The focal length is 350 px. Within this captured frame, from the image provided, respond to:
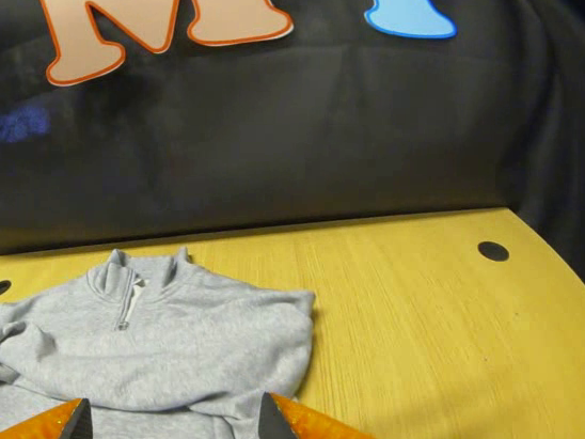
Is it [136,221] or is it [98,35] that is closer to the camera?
[98,35]

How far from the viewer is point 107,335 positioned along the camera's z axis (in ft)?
1.137

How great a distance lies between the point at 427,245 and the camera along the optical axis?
0.515m

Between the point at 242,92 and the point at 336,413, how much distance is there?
48.0 centimetres

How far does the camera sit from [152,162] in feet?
1.704

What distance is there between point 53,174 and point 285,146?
400 mm

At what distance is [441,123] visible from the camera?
0.527 metres

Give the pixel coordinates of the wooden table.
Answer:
[447,340]

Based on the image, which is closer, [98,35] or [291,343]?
[291,343]

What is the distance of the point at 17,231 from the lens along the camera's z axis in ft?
1.695

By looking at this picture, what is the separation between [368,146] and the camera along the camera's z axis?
537 mm

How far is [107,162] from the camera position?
503 millimetres

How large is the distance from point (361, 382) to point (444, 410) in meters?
0.095

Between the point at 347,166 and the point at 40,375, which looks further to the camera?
the point at 347,166

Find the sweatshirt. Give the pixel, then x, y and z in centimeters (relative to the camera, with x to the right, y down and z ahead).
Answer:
[172,372], at (-10.1, 15.7, 26.7)

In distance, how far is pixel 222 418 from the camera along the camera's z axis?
24.1 centimetres

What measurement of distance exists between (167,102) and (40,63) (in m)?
0.229

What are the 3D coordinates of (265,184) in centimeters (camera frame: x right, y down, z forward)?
(-4.2, -6.4, 55.5)

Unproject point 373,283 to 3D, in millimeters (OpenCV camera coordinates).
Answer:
(110, 90, 439)
